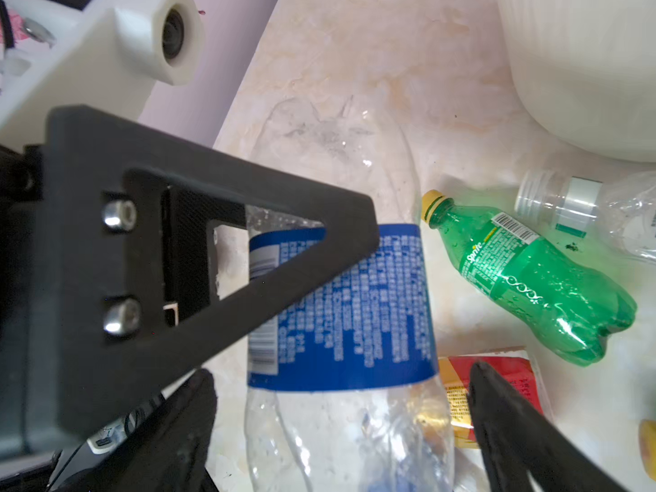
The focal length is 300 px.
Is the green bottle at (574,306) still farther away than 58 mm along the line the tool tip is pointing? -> Yep.
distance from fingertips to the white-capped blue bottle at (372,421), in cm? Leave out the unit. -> 1.7
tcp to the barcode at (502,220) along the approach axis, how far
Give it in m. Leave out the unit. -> 0.143
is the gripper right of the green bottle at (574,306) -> Nope.
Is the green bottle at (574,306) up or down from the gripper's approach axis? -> down
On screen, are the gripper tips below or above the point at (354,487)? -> Above.
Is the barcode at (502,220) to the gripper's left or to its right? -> right
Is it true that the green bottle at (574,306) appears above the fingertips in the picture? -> Yep.
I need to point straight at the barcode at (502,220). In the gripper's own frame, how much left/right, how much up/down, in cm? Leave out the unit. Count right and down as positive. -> (12.8, 2.6)
